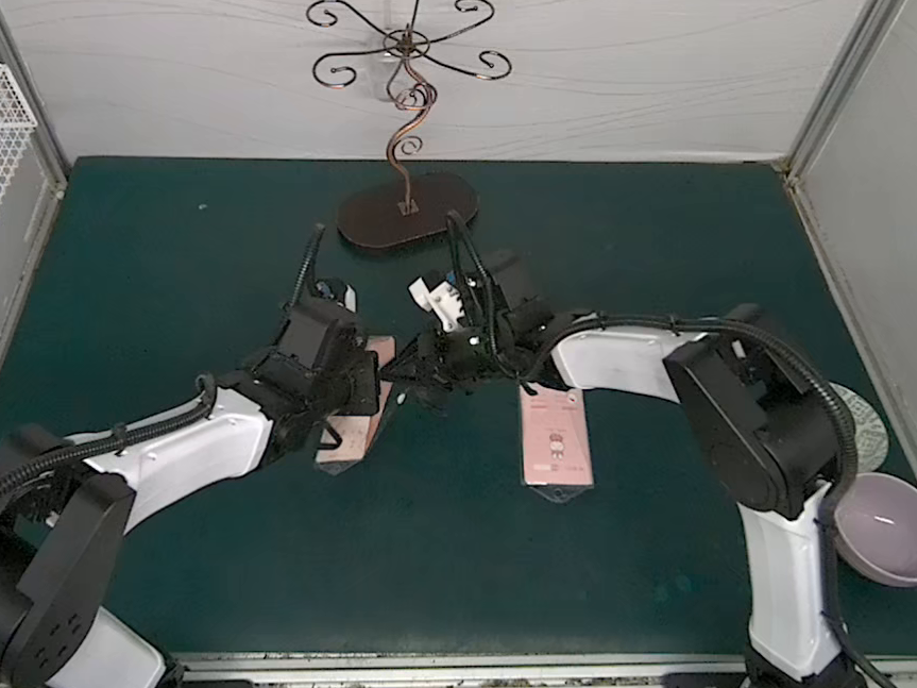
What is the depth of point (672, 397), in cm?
57.9
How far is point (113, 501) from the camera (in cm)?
45.7
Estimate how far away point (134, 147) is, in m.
1.24
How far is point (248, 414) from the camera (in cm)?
63.0
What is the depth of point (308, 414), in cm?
69.0
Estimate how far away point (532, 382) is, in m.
0.77
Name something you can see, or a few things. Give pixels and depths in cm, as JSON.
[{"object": "brown metal hook stand", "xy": [396, 215], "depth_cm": 115.9}]
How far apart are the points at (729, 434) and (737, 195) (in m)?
0.77
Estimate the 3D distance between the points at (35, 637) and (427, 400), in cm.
60.3
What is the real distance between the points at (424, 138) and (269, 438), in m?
0.54
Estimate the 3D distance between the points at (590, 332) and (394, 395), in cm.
29.3
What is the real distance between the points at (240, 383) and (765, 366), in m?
0.43
